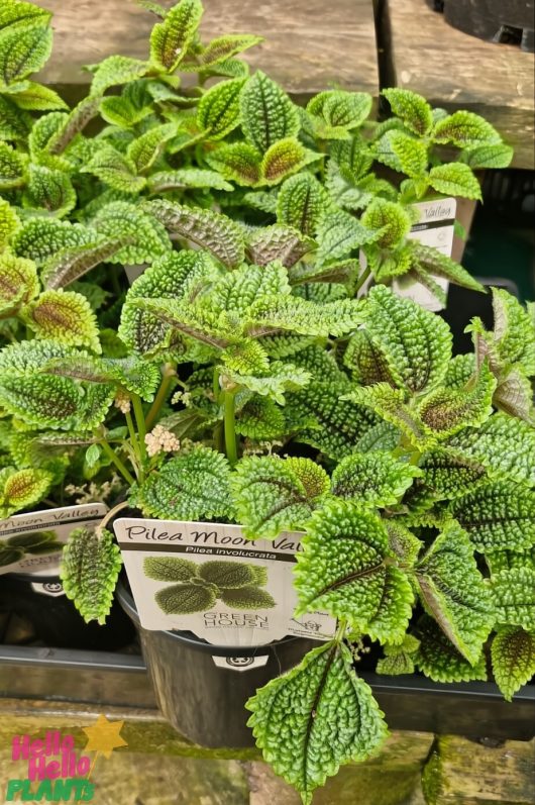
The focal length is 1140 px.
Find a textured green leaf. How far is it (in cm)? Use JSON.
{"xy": [315, 718], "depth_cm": 56.1}
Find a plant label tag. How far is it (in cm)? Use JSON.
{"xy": [216, 582], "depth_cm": 60.4}
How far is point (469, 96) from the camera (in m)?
0.95
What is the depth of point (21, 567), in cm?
69.4
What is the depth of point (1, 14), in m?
0.81
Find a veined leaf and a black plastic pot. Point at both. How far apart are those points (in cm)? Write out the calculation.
Veined leaf: pixel (352, 572), depth ≈ 53.5 cm
Black plastic pot: pixel (208, 683), depth ≈ 66.2 cm
Difference in the image plane ≈ 11.1 cm
Depth difference = 66.2 − 53.5 = 12.7 cm
Distance = √(difference in the image plane² + depth difference²) = √(11.1² + 12.7²) = 16.9 cm
